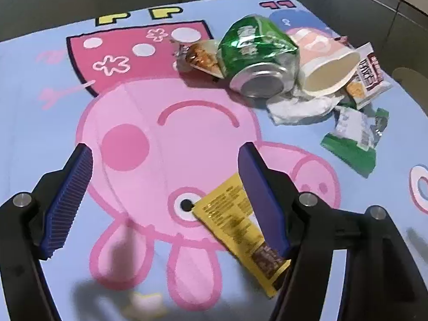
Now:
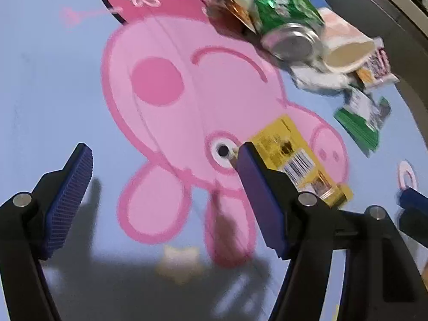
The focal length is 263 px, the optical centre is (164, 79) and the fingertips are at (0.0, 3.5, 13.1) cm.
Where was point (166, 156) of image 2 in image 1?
[131, 216]
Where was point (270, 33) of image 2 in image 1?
[236, 77]
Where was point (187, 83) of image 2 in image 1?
[152, 144]
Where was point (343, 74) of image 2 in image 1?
[328, 96]
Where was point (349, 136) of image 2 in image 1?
[341, 162]
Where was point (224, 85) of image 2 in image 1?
[190, 140]
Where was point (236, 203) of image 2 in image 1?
[200, 252]
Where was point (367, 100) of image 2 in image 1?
[361, 116]
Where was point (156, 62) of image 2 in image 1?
[123, 129]
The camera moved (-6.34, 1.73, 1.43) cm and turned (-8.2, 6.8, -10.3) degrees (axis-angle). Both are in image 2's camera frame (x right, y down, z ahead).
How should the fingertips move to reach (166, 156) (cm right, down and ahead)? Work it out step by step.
In image 1: (131, 216)
Lens distortion: too large to triangulate
Estimated depth ~ 17.0 cm
Right of the camera ~ 0.2 cm
Down from the camera ~ 5.2 cm
Offset = (right, down, depth) - fingertips = (0.2, 5.2, 17.0) - (0.0, 3.5, 13.1) = (0.2, 1.7, 3.9) cm
Between the fingers? no
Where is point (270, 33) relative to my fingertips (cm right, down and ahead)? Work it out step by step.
In image 1: (236, 77)
Lens distortion: too large to triangulate
Estimated depth ~ 24.5 cm
Right of the camera ~ 10.7 cm
Down from the camera ~ -4.5 cm
Offset = (right, down, depth) - fingertips = (10.7, -4.5, 24.5) - (0.0, 3.5, 13.1) = (10.7, -8.0, 11.4) cm
Between the fingers? no
